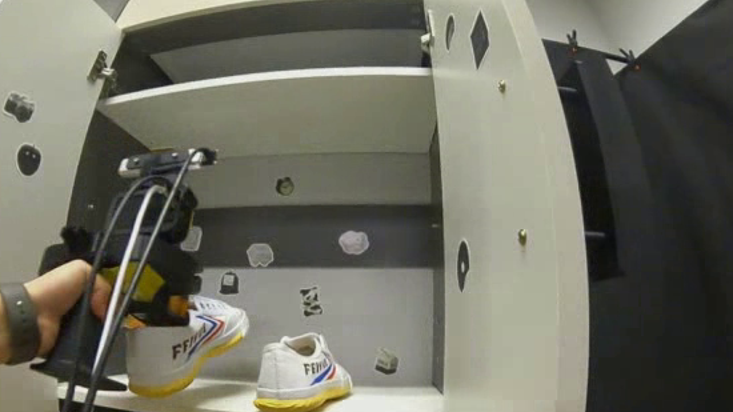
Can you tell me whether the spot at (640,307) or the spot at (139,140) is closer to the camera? the spot at (139,140)
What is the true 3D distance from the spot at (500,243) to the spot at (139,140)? 65.8 cm
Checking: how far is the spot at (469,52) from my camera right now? 31.7 cm
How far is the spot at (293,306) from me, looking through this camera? 68.7 cm
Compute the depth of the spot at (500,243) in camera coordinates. 23.9 cm
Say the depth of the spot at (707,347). 67.1 cm
